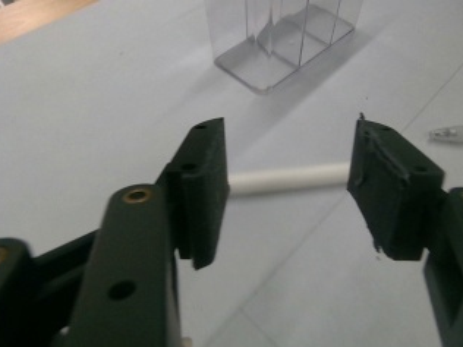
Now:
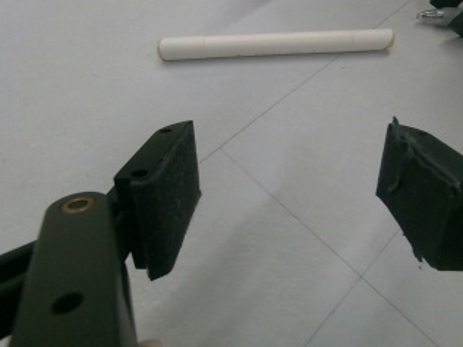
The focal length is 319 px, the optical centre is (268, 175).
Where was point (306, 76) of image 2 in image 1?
[324, 214]
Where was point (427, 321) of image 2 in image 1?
out of view
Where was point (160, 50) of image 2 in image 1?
hidden
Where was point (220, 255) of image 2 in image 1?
out of view
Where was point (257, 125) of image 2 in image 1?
[277, 280]
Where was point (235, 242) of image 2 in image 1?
out of view
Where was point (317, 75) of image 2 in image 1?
[334, 211]
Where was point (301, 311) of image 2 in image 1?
out of view
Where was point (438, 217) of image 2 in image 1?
on the gripper
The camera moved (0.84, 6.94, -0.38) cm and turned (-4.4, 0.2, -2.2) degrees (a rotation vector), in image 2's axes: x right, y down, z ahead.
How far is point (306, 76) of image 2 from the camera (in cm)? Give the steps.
In image 1: (324, 214)
Lens distortion: small
Without the rotation = (324, 214) rotated by (4.4, -0.2, 2.2) degrees = (321, 191)
Disparity in y = 191 − 76 = 115 px
Pixels from centre = 191 − 175 = 16 px
Depth = (focal length × move down − pixels from centre × move ahead) ÷ disparity = (319 × 6.94 − 16 × (-0.38)) ÷ 115 = (2213.86 − (-6.08)) ÷ 115 = 2219.94 ÷ 115 = 19.3 cm
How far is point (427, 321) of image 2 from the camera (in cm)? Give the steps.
In image 1: out of view, so can't triangulate
Depth by eye ≈ 13.0 cm
